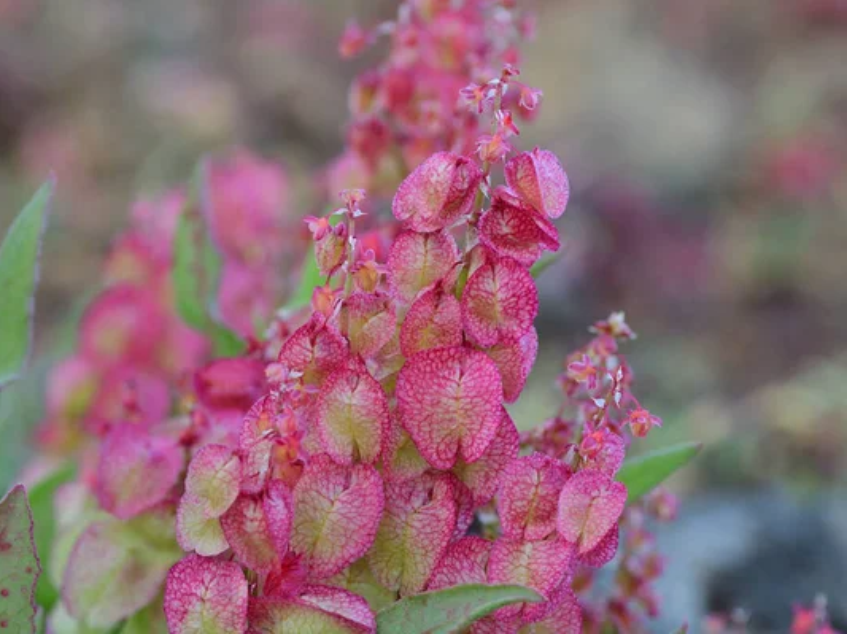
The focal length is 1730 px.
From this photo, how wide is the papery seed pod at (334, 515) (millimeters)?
9 millimetres

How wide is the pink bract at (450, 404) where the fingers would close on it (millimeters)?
11 millimetres

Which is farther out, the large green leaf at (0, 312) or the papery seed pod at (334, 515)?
the large green leaf

